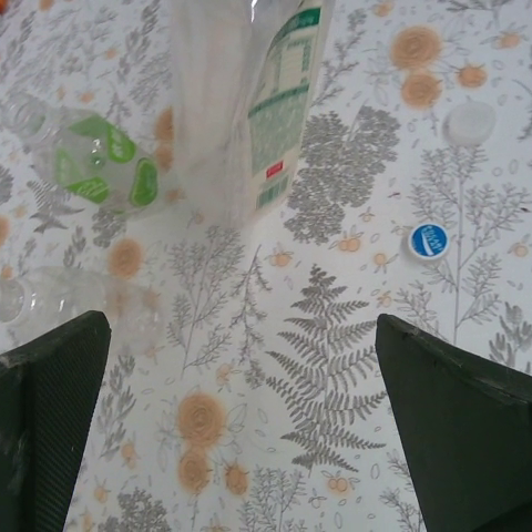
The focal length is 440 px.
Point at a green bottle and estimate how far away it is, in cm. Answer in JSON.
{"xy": [96, 165], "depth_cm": 34.2}
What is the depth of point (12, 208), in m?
0.513
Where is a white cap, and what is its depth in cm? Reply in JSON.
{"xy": [468, 123], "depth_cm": 33.5}
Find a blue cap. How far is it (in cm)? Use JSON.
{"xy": [428, 239], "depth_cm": 31.8}
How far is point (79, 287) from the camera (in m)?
0.312
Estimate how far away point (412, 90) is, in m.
0.361
